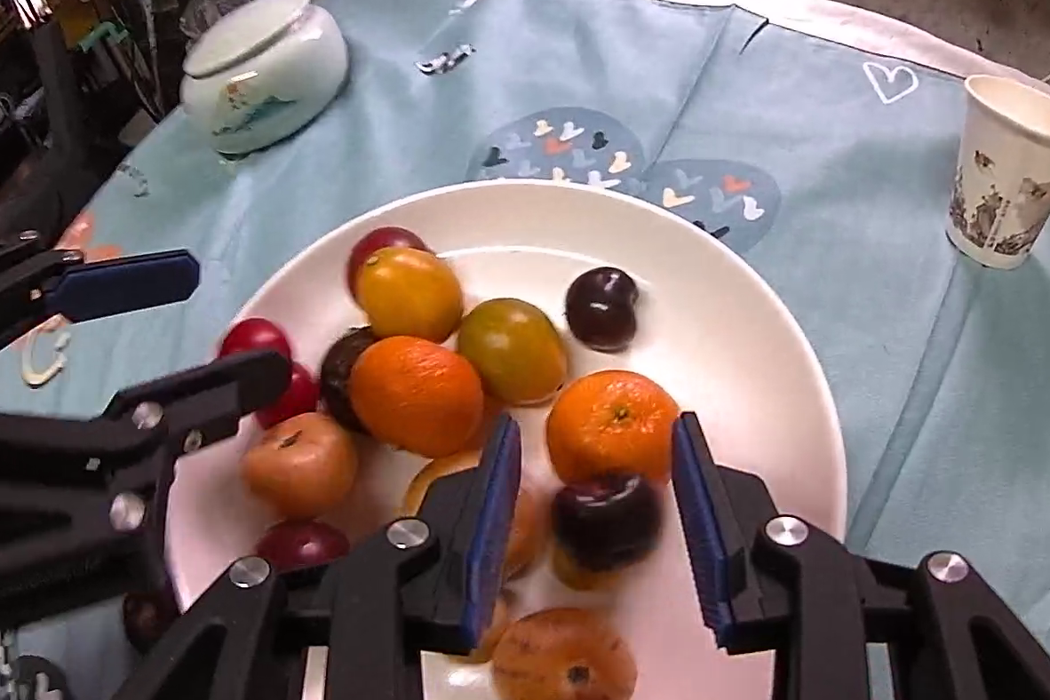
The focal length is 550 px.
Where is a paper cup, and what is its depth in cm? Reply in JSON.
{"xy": [1022, 142], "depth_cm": 17.9}
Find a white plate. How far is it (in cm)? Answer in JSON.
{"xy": [717, 338], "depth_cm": 20.7}
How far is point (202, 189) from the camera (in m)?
0.318
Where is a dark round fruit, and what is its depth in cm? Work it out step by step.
Pixel: (603, 298)
Edge pixels: (602, 266), (602, 351)
Size in pixels = 351 − 266 = 85 px
Physical size ≈ 3.3 cm
Depth = focal length × physical size ÷ size in pixels = 550 × 3.3 ÷ 85 = 21.4 cm
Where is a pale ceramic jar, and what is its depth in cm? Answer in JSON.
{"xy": [273, 61], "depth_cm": 29.8}
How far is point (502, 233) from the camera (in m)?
0.244
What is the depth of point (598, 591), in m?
0.163
